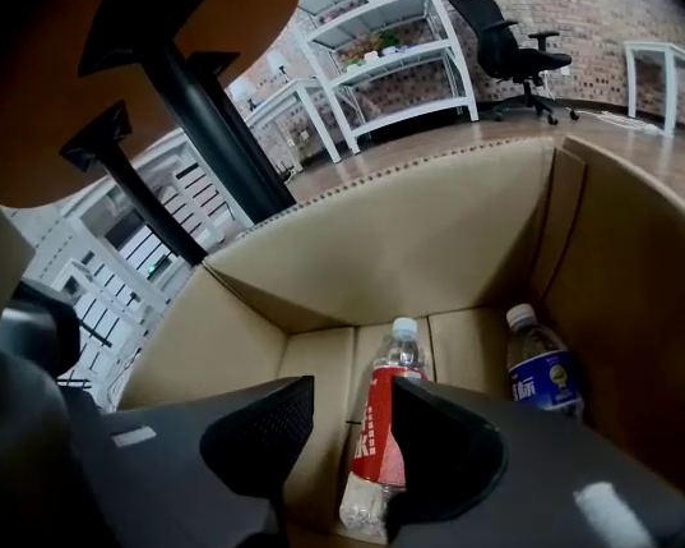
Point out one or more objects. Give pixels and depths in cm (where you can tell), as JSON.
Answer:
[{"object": "blue-labelled bottle", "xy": [544, 377]}, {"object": "cardboard box", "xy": [450, 231], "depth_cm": 15.8}, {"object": "red-labelled bottle", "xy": [384, 427], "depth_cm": 13.9}, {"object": "table", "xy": [66, 77]}]

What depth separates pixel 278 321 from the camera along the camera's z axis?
31.6cm

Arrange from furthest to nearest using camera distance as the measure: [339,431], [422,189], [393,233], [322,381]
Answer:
[322,381] → [339,431] → [393,233] → [422,189]

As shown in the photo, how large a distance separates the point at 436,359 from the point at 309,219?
0.718ft

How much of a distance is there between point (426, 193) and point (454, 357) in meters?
0.190

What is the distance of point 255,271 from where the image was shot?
23.4 centimetres

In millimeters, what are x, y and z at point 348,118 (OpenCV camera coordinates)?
(51, -1683, 1755)

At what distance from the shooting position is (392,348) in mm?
210

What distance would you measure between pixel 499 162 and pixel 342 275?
0.599 feet

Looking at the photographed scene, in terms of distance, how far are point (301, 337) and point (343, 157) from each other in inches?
67.48

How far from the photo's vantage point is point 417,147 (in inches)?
36.76

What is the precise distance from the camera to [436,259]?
182 mm

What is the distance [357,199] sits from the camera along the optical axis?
15.4cm

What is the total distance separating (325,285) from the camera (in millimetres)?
234

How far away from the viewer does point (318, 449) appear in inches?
7.55

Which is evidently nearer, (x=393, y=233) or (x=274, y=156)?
(x=393, y=233)

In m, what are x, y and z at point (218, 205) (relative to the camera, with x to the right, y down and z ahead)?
(-1.871, -1.049, 2.558)

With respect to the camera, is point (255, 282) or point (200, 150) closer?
point (255, 282)
